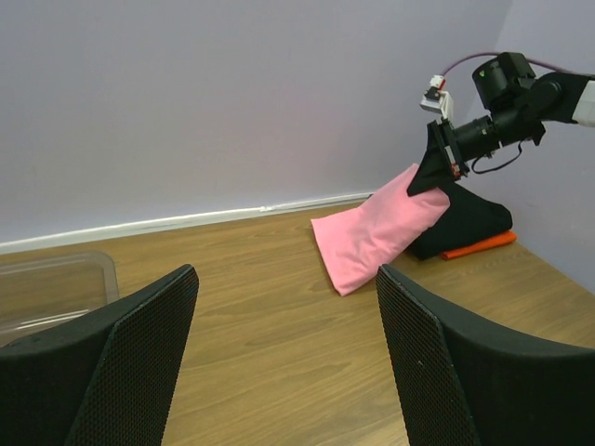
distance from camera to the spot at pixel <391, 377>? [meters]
About 0.507 meters.

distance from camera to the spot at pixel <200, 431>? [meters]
About 0.414 meters.

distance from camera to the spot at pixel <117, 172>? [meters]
About 0.653 meters.

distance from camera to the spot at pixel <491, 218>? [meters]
About 0.829 meters.

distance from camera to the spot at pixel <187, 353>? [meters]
About 0.493 meters.

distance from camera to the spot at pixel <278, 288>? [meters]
About 0.620 meters.

